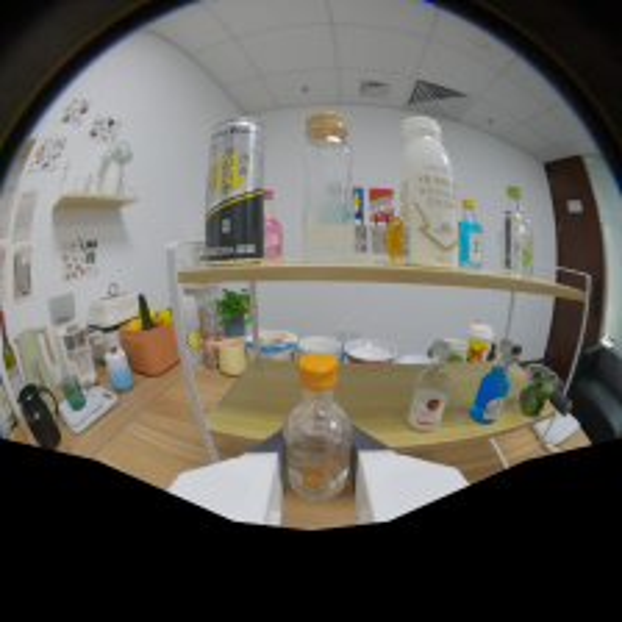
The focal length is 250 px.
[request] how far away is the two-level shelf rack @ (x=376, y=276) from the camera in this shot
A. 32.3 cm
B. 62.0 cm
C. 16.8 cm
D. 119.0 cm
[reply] C
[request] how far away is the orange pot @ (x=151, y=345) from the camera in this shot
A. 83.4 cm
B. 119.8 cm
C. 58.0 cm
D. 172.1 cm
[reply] C
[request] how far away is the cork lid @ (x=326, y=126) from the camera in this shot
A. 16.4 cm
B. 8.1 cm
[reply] A
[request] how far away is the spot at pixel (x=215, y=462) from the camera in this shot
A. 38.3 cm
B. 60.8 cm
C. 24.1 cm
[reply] C
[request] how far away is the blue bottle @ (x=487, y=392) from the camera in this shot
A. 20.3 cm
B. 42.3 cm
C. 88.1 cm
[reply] A
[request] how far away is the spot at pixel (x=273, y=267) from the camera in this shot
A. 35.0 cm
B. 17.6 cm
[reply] B
